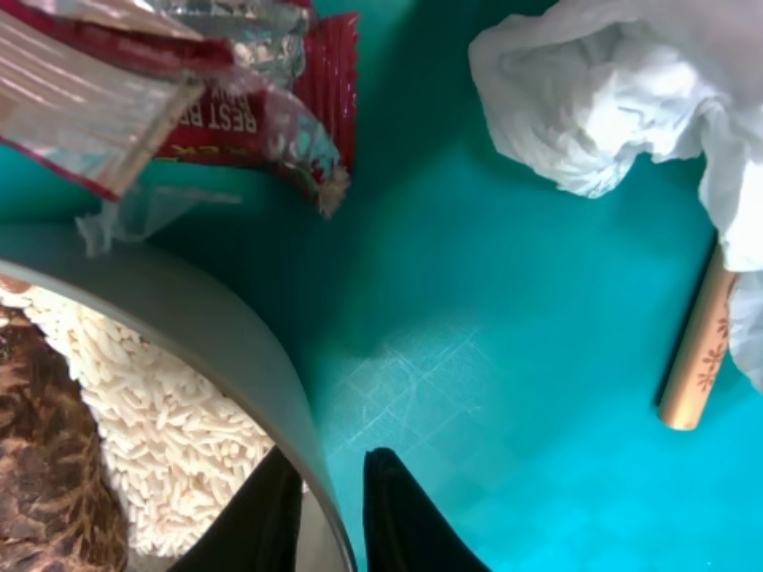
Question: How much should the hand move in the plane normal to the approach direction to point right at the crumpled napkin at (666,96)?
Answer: It's 0.049 meters to the right and 0.065 meters up.

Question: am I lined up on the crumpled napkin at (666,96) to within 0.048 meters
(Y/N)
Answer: N

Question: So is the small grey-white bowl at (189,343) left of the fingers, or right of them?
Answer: My answer: left.

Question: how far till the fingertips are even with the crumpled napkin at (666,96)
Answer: Around 0.007 meters to go.

